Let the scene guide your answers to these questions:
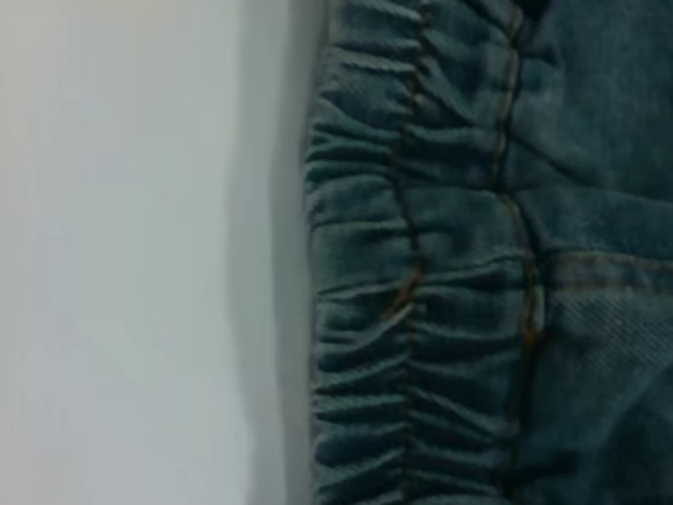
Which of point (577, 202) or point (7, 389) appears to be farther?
point (577, 202)

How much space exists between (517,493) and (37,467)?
109mm

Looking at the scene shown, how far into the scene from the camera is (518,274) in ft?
0.731

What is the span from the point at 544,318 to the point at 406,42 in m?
0.069

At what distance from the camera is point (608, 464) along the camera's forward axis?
23.7cm

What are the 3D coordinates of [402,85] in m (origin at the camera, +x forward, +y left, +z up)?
(0.220, -0.014, 0.037)

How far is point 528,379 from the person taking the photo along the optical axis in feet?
0.740

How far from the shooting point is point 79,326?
186 millimetres

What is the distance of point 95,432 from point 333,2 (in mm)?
106

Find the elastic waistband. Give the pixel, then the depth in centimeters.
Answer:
(406, 390), 21.4 centimeters

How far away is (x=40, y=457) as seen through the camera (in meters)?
0.178

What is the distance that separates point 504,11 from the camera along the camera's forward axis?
0.228 m

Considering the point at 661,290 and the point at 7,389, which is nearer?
the point at 7,389

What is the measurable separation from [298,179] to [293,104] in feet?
0.055

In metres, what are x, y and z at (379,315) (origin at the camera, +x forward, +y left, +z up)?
(0.212, -0.009, -0.014)

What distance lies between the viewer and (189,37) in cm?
20.7

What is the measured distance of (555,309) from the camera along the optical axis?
22.4cm
